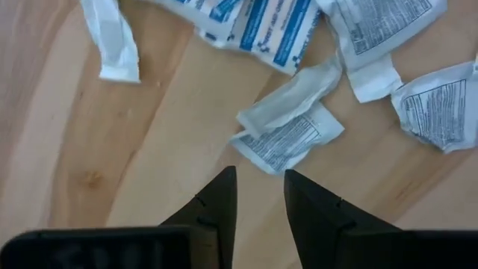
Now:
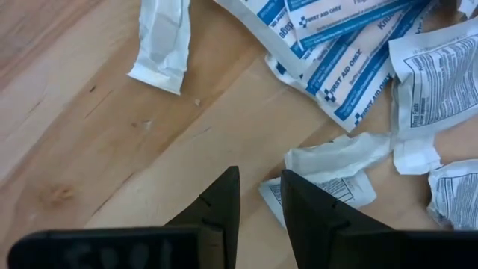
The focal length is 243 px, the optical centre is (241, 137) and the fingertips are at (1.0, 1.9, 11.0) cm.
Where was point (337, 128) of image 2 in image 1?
[283, 75]
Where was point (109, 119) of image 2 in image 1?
[101, 114]
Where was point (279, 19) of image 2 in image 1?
out of view
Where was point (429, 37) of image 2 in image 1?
out of view
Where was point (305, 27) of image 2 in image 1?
out of view
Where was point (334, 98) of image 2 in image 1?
[268, 48]
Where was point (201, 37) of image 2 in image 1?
[142, 28]
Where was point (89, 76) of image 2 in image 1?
[76, 84]
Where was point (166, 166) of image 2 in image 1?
[154, 141]
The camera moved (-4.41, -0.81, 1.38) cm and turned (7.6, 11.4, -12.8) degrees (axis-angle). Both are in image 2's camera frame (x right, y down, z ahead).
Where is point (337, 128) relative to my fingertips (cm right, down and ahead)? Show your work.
Same point in image 1: (283, 75)
Lens distortion: small
With the camera's turn undone = (283, 75) rotated by (-7.6, -11.4, 12.8) degrees = (243, 114)
Shift in x = 243 - 337 = -94 px
Pixels from centre = 243 - 241 = 2 px
Depth = (focal length × move right - pixels from centre × move ahead) / shift = (243 × (-4.41) - 2 × 1.38) / (-94) = (-1071.63 - 2.76) / (-94) = -1074.39 / (-94) = 11.4 cm
Right of the camera = (x - centre x) × depth / focal length = (337 - 241) × 11.4 / 243 = 4.5 cm
Down from the camera = (y - centre y) × depth / focal length = (128 - 137) × 11.4 / 243 = -0.4 cm
Offset = (right, down, depth) - fingertips = (4.5, -0.4, 11.4) - (1.0, 1.9, 11.0) = (3.5, -2.3, 0.4) cm
Between the fingers? no
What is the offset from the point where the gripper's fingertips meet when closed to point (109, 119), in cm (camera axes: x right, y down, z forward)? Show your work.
Same point in image 1: (101, 114)
Lens distortion: small
With the camera's turn undone = (101, 114) rotated by (-7.6, -11.4, 12.8) degrees = (37, 105)
Shift in x = 37 - 109 = -72 px
Pixels from centre = 37 - 241 = -204 px
Depth = (focal length × move right - pixels from centre × move ahead) / shift = (243 × (-4.41) - (-204) × 1.38) / (-72) = (-1071.63 - (-281.52)) / (-72) = -790.11 / (-72) = 11.0 cm
Right of the camera = (x - centre x) × depth / focal length = (109 - 241) × 11.0 / 243 = -6.0 cm
Down from the camera = (y - centre y) × depth / focal length = (119 - 137) × 11.0 / 243 = -0.8 cm
Offset = (right, down, depth) - fingertips = (-6.0, -0.8, 11.0) - (1.0, 1.9, 11.0) = (-7.0, -2.7, 0.0) cm
Between the fingers? no
